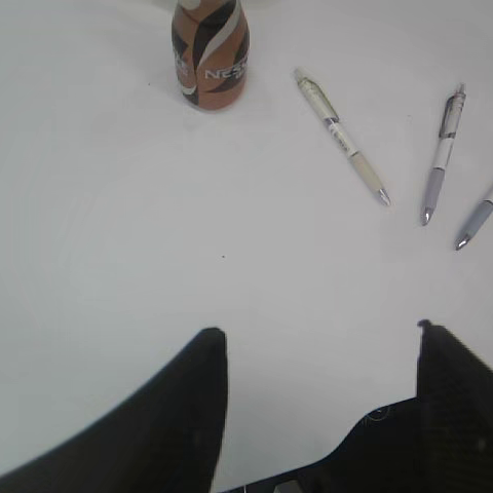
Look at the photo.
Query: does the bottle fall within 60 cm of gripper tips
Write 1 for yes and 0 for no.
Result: 1
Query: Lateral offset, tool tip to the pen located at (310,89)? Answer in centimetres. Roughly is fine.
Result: left: 1
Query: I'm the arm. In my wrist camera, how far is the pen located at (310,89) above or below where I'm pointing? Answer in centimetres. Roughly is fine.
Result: up: 3
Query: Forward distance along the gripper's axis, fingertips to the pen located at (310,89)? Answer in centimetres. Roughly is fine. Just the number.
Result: 37
